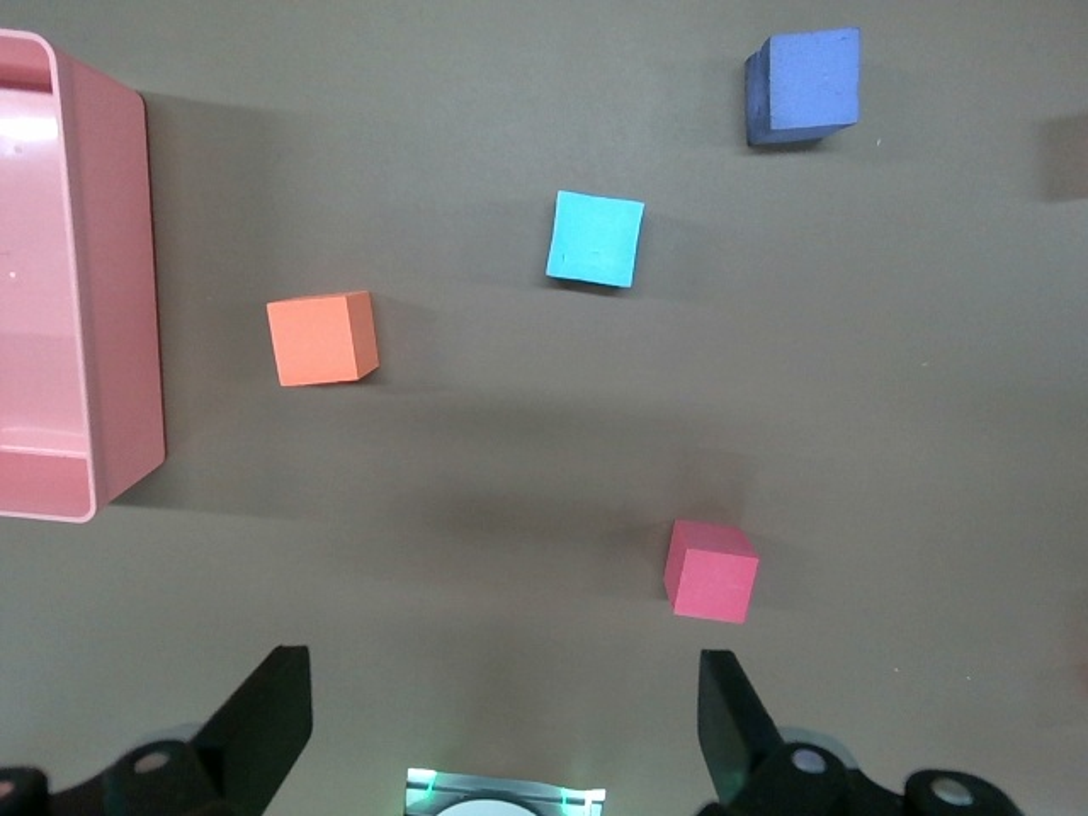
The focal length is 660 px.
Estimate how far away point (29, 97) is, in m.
0.500
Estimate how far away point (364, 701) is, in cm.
62.4
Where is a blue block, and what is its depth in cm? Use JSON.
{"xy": [803, 80], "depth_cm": 43.3}
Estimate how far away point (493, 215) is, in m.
0.515
